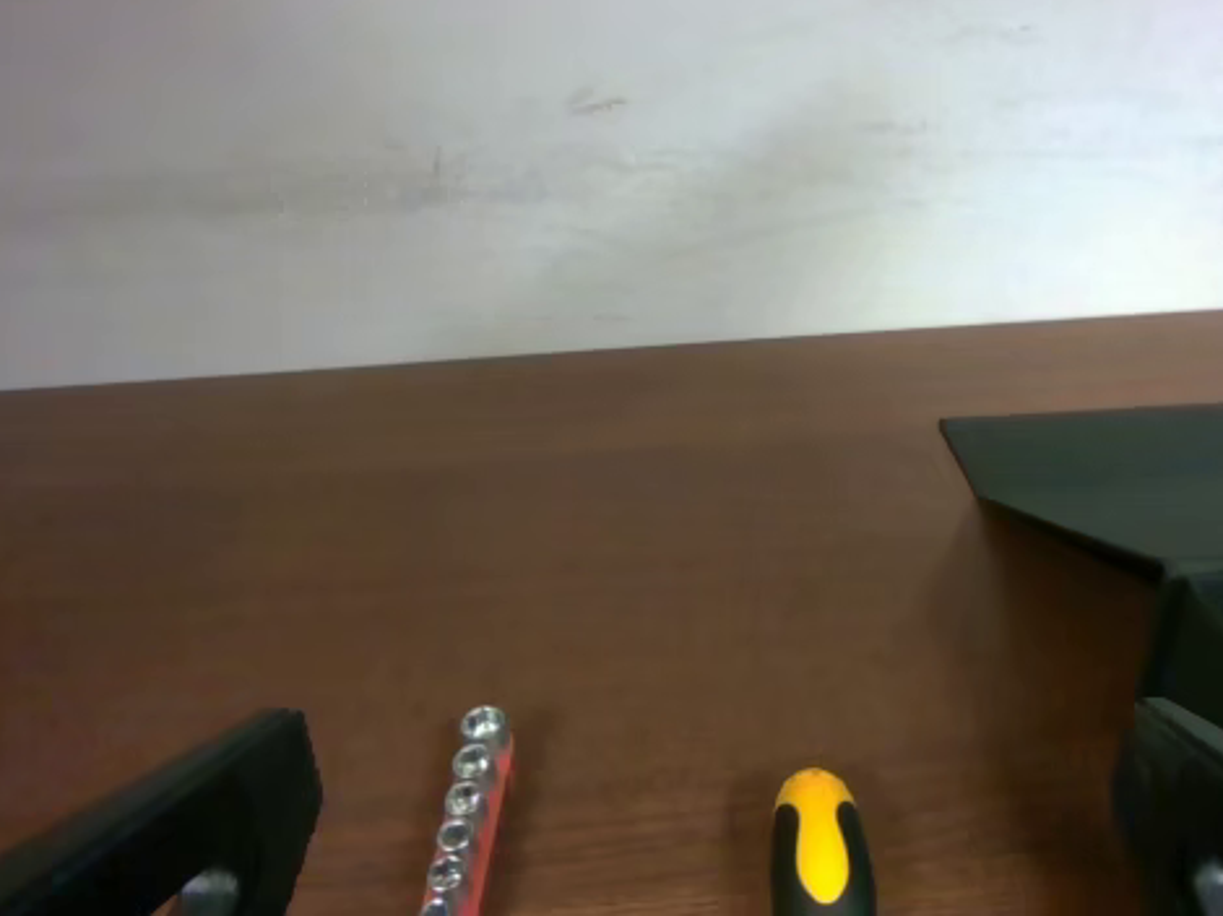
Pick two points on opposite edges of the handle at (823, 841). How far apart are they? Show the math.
Actual size ~ 2.6 cm
Opposite edges: (774, 841), (865, 841)
Size in pixels = 865 - 774 = 91 px
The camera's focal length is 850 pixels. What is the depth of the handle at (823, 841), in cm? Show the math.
Distance from the camera = focal length * actual size / size in pixels = 850 * 2.6 / 91 = 24.3 cm
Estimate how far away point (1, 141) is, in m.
0.51
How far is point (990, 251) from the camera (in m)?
0.59
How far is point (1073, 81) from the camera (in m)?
0.54
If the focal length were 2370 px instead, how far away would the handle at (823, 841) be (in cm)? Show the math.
Distance from the camera = focal length * actual size / size in pixels = 2370 * 2.6 / 91 = 67.7 cm
